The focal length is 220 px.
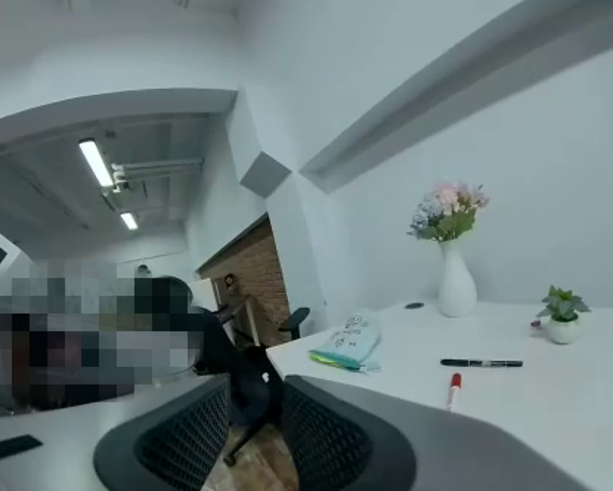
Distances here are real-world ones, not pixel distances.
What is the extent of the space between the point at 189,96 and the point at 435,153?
133.3 centimetres

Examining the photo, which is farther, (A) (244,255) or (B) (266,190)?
(A) (244,255)

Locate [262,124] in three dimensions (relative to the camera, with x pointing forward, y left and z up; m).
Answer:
(1.148, 0.223, 0.671)

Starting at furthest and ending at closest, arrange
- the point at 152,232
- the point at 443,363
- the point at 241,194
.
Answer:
the point at 152,232 → the point at 241,194 → the point at 443,363

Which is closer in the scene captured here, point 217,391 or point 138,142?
point 217,391

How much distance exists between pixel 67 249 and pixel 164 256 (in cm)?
262.9

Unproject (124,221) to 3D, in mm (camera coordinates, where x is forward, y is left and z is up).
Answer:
(4282, 4334, 695)

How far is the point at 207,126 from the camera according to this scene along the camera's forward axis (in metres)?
2.611

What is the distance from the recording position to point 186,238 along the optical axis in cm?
524.3

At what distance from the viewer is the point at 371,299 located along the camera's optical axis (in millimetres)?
1117

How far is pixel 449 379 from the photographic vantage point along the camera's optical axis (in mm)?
308

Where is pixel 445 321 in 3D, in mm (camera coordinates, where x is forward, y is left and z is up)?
(533, -368, -187)

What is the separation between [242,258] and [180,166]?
179.2 cm

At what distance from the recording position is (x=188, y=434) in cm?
5.6

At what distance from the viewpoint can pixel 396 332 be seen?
1.822 ft

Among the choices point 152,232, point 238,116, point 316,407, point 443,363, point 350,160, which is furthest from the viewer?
point 152,232

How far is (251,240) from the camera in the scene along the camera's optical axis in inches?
91.37

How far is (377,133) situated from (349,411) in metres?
1.063

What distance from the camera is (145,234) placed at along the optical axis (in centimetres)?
477.0

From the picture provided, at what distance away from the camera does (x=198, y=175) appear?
3.388 m

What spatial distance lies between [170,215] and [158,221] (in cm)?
40.9

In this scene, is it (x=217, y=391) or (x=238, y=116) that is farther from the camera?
(x=238, y=116)

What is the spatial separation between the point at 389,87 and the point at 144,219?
5712 millimetres
